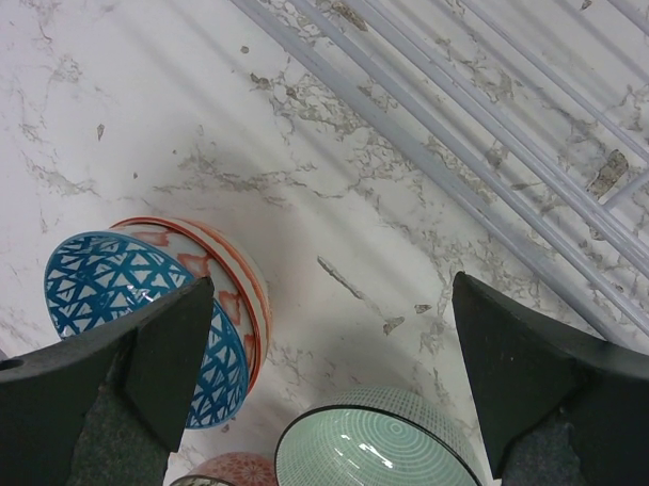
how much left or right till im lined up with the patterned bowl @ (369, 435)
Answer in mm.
right by 21 mm
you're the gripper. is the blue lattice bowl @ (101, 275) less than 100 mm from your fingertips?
no
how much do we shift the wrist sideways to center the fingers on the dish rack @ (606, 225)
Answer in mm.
right by 120 mm
